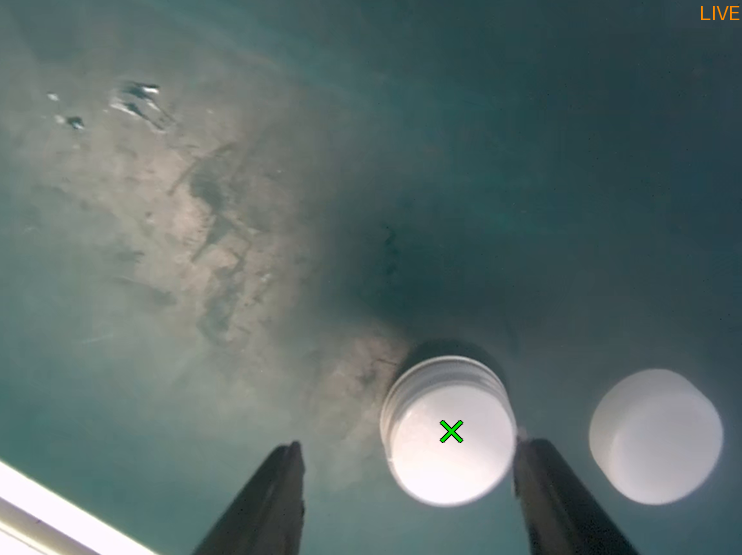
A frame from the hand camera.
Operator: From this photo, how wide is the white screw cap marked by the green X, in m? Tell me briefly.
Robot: Around 0.037 m across.
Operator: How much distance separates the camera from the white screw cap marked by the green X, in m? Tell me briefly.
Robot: Estimated at 0.122 m.
